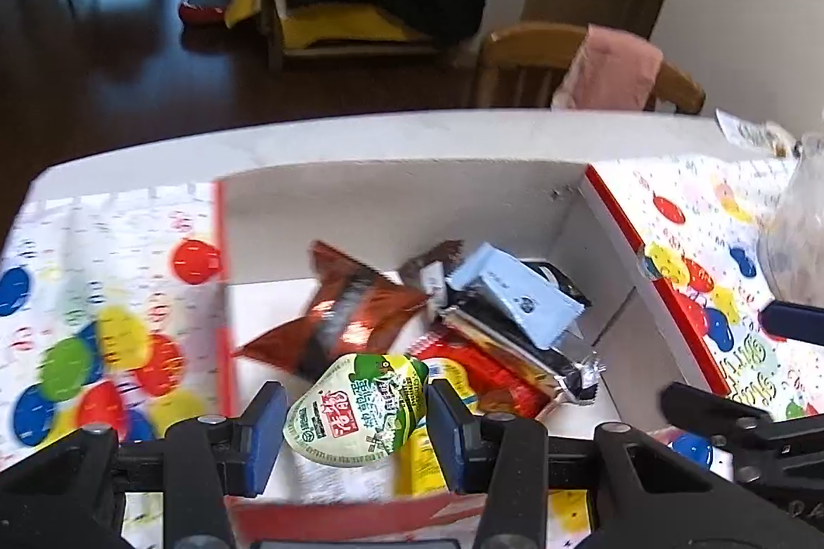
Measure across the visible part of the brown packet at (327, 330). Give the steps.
Real span ≈ 7.4 cm
Opposite edges: (297, 374), (372, 268)
Span in pixels = sqrt((372 - 297)^2 + (374 - 268)^2) = 130 px
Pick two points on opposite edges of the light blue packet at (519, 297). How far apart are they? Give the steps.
Real span ≈ 8.3 cm
Opposite edges: (466, 260), (565, 329)
Span in pixels = sqrt((565 - 466)^2 + (329 - 260)^2) = 121 px
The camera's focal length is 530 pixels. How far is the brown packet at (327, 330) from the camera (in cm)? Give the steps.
Distance = focal length * real span / span in pixels = 530 * 7.4 / 130 = 30.2 cm
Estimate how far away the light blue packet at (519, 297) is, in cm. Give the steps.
Distance = focal length * real span / span in pixels = 530 * 8.3 / 121 = 36.4 cm
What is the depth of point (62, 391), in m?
0.324
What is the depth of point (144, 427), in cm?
31.2
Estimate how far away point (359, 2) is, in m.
1.785
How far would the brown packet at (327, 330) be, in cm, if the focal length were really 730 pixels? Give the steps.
Distance = focal length * real span / span in pixels = 730 * 7.4 / 130 = 41.6 cm
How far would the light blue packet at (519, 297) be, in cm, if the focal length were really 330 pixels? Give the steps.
Distance = focal length * real span / span in pixels = 330 * 8.3 / 121 = 22.6 cm
